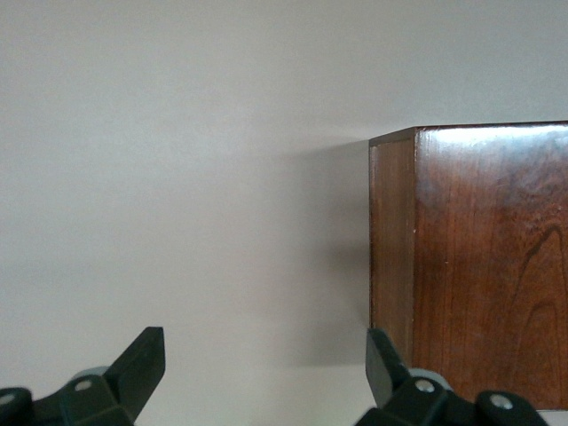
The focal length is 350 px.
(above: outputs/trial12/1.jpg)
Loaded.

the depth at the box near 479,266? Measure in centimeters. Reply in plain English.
I'd say 38.9 cm.
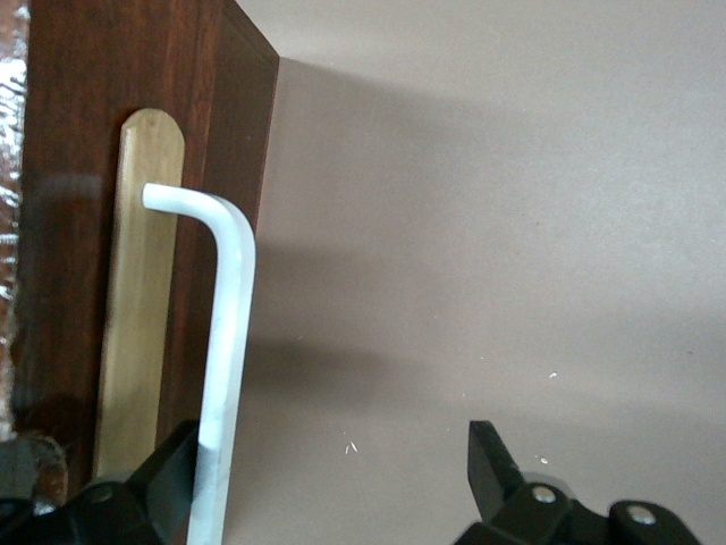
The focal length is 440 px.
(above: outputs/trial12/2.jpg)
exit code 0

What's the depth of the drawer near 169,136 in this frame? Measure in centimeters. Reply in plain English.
Somewhere near 14.9 cm.
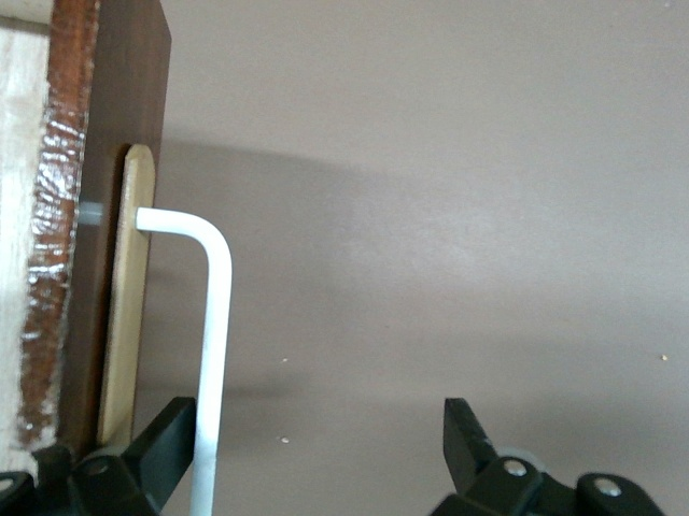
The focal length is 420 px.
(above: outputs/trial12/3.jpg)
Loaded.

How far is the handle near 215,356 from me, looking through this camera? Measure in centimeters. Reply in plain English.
Roughly 13.1 cm from the viewpoint.
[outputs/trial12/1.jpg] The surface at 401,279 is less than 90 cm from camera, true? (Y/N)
Y.
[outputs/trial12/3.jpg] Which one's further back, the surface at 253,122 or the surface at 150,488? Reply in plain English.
That would be the surface at 253,122.
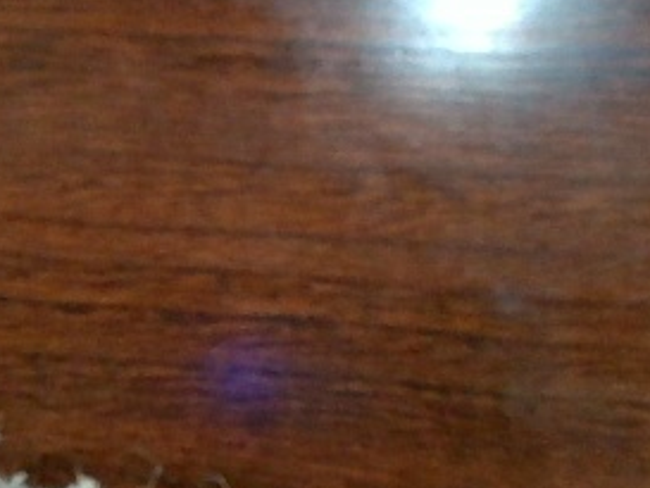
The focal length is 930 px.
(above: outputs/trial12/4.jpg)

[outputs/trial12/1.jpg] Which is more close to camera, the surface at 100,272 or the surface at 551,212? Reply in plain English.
The surface at 551,212 is in front.
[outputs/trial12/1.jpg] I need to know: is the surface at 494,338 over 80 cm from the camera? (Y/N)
N.
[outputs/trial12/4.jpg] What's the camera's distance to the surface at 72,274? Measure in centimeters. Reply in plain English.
Approximately 10.1 cm.
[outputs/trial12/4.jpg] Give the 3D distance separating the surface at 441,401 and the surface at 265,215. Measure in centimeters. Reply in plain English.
Best guess: 2.7 cm.
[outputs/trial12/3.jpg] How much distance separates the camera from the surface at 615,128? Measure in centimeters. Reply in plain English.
I'd say 33.8 cm.
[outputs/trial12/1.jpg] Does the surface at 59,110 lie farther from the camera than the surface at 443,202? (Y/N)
Y.
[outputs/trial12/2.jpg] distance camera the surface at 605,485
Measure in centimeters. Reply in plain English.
26.4 cm from the camera.
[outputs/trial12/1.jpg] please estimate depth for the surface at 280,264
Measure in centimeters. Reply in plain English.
Roughly 61.0 cm.
